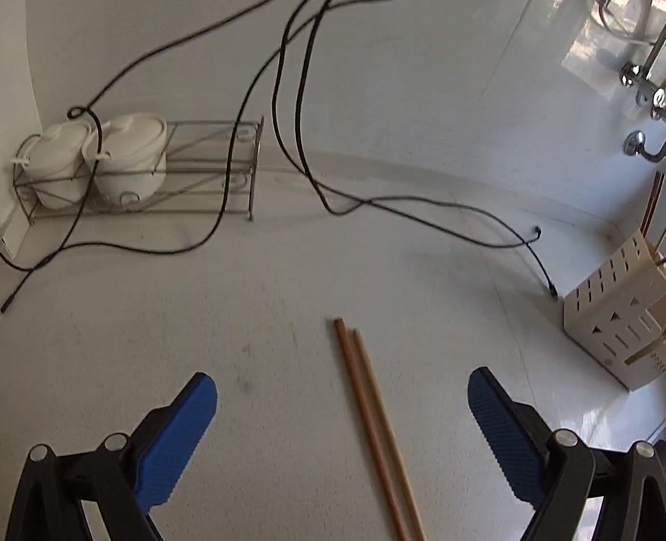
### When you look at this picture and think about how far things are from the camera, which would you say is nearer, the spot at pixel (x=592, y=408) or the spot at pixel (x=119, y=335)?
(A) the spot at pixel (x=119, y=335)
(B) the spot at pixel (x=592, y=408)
A

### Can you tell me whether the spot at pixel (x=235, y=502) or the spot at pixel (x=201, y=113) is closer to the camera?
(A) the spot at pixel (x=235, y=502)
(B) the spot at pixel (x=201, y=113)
A

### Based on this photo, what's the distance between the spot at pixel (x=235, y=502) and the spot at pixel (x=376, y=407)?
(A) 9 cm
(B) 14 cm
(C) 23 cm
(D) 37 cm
B

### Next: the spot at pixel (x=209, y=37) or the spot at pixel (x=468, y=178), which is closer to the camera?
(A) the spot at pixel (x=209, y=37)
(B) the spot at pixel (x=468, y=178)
A

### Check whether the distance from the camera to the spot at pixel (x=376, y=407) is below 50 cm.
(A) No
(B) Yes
B

